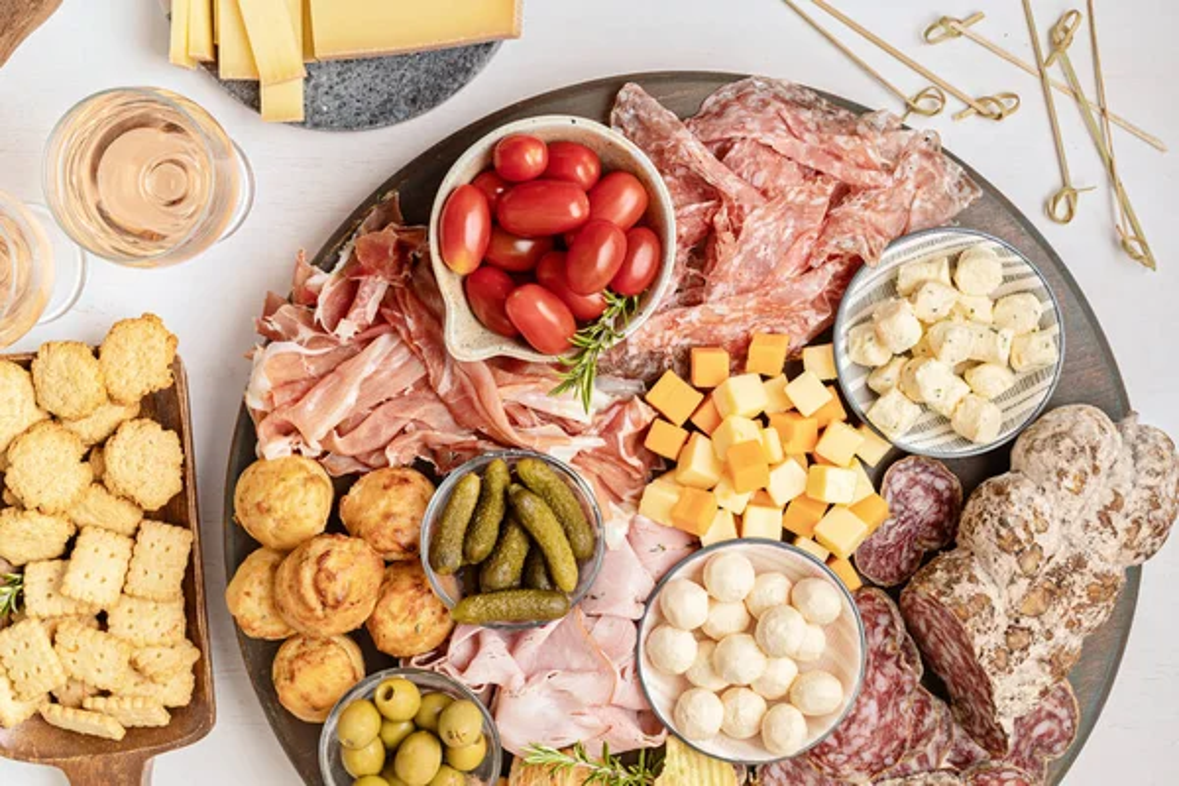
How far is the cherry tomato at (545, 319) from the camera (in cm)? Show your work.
Opposite edges: (517, 287), (568, 351)
Physical size ≈ 3.6 cm
Apparent size = √((568 - 517)² + (351 - 287)²) = 82 px
Focal length ≈ 1530 px
Distance from the camera = focal length · physical size / apparent size = 1530 · 3.6 / 82 = 67.2 cm
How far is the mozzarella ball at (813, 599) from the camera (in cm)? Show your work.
Opposite edges: (791, 602), (842, 602)
Physical size ≈ 2.4 cm
Apparent size = 842 - 791 = 51 px
Distance from the camera = focal length · physical size / apparent size = 1530 · 2.4 / 51 = 72.0 cm
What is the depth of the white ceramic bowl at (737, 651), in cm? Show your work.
Opposite edges: (634, 651), (866, 651)
Physical size ≈ 11.0 cm
Apparent size = 866 - 634 = 232 px
Distance from the camera = focal length · physical size / apparent size = 1530 · 11.0 / 232 = 72.5 cm
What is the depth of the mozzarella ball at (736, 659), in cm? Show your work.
Opposite edges: (712, 659), (767, 659)
Physical size ≈ 2.6 cm
Apparent size = 767 - 712 = 55 px
Distance from the camera = focal length · physical size / apparent size = 1530 · 2.6 / 55 = 72.3 cm
